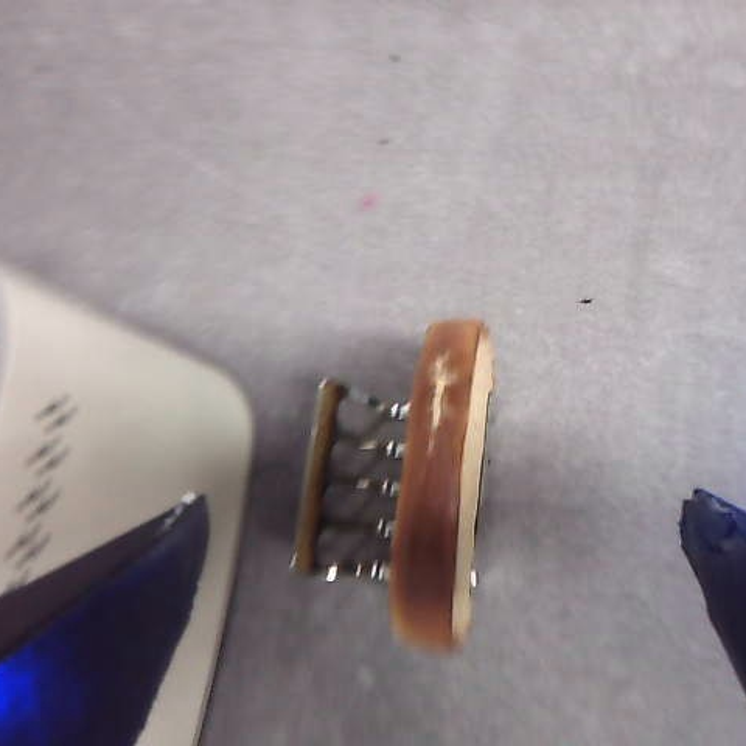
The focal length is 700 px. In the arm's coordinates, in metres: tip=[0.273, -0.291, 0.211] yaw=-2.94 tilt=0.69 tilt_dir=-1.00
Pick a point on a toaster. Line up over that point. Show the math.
Toaster: pixel (81, 467)
Spot straight below the gripper: (578, 549)
Gap right in the image ≈ -0.146 m
Gap up in the image ≈ 0.026 m
Image right, in the arm's axes = (cos(yaw), sin(yaw)) = (cos(-2.94), sin(-2.94)) = (-0.980, -0.200)
Image up, in the arm's axes = (-sin(yaw), cos(yaw)) = (0.200, -0.980)
Move = gap right × image right + gap up × image up = -0.146 × (-0.980, -0.200) + 0.026 × (0.200, -0.980) = (0.148, 0.004) m
Goal = tip + move = (0.273, -0.291) + (0.148, 0.004) = (0.421, -0.287) m
Distance to move = √(0.148² + 0.004²) = 0.148 m
Lined up already (within 0.02 m)? 0.148 ≥ 0.02, so no
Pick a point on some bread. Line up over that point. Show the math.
Bread: pixel (442, 482)
Spot straight below the gripper: (578, 549)
Gap right in the image ≈ -0.021 m
Gap up in the image ≈ 0.014 m
Image right, in the arm's axes = (cos(yaw), sin(yaw)) = (cos(-2.94), sin(-2.94)) = (-0.980, -0.200)
Image up, in the arm's axes = (-sin(yaw), cos(yaw)) = (0.200, -0.980)
Move = gap right × image right + gap up × image up = -0.021 × (-0.980, -0.200) + 0.014 × (0.200, -0.980) = (0.023, -0.010) m
Goal = tip + move = (0.273, -0.291) + (0.023, -0.010) = (0.296, -0.301) m
Distance to move = √(0.023² + (-0.010)²) = 0.025 m
Lined up already (within 0.02 m)? 0.025 ≥ 0.02, so no
